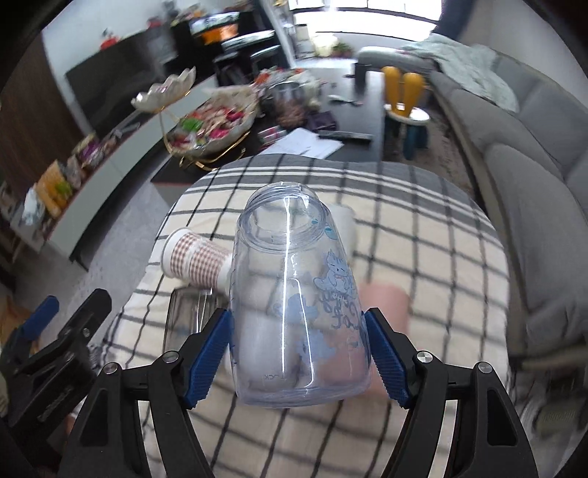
How much is the distance from the frosted cup at column 346, row 224 to the spot at pixel column 408, row 262?
(a) 100 mm (b) 70 mm (c) 49 mm
a
From this vantage point, how far off is the frosted cup at column 346, row 224?
(a) 270 mm (b) 1278 mm (c) 453 mm (d) 761 mm
a
distance the snack bowl at column 217, row 121 and the spot at pixel column 269, row 163
(a) 2045 mm (b) 577 mm (c) 1086 mm (d) 306 mm
d
What distance separates the snack bowl at column 217, row 121 from the camera?
(a) 1151 mm (b) 260 mm (c) 547 mm (d) 2423 mm
c
please estimate depth for the spot at pixel column 354, row 84
(a) 892 mm (b) 228 mm (c) 566 mm (d) 359 mm
a
What's the z-distance of the spot at pixel column 269, row 163 from the camera?
(a) 1178 mm (b) 1996 mm (c) 695 mm (d) 410 mm
d
